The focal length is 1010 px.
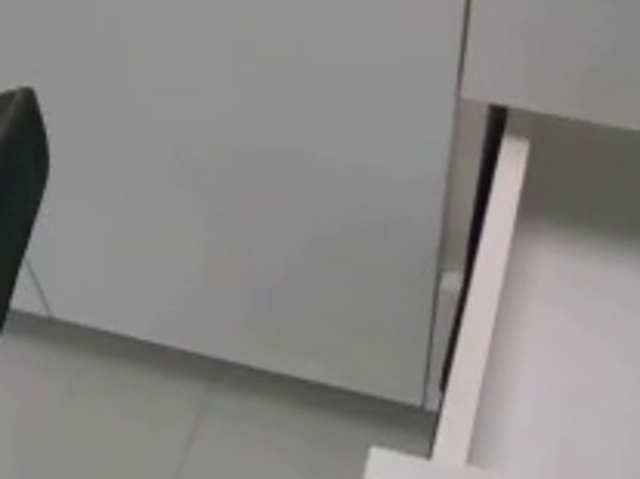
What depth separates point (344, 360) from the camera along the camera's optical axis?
98.9cm

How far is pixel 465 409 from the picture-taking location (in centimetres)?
57.1

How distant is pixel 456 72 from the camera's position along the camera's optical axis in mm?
641

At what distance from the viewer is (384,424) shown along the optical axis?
1124 millimetres

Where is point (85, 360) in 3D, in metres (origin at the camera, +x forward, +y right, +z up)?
(1.172, -0.270, -0.135)

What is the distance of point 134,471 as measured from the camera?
3.611 ft

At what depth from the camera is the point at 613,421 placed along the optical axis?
0.718 meters

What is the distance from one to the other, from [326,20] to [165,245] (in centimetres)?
33.9

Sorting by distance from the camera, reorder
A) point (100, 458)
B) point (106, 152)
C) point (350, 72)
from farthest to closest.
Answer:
1. point (100, 458)
2. point (106, 152)
3. point (350, 72)

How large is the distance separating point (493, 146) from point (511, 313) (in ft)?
0.434

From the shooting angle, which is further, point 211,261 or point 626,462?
point 211,261

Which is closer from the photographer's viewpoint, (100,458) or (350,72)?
(350,72)

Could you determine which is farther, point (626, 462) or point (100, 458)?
point (100, 458)

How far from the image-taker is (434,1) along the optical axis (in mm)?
595

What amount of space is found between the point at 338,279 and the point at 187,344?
0.240 metres

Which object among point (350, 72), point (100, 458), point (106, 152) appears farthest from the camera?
point (100, 458)

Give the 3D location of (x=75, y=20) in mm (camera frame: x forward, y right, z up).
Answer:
(691, -170, 152)

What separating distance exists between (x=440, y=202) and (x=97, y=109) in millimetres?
268

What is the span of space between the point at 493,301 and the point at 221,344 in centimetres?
46.7

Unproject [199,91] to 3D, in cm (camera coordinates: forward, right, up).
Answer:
(71.7, -8.7, 10.7)

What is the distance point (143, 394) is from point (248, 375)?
11.8cm

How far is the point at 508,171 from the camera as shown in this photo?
26.56 inches

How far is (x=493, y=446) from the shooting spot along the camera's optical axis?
705 mm
